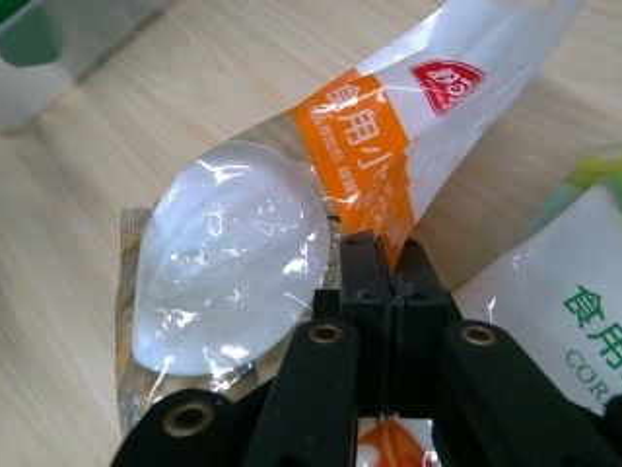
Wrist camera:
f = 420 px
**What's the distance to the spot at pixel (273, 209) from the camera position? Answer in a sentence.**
It's roughly 0.145 metres from the lens.

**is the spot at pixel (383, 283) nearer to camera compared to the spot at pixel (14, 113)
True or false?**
True.

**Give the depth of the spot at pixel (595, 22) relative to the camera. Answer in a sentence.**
That's 0.196 metres.

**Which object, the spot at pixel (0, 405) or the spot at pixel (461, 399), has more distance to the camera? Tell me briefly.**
The spot at pixel (0, 405), I'd say.

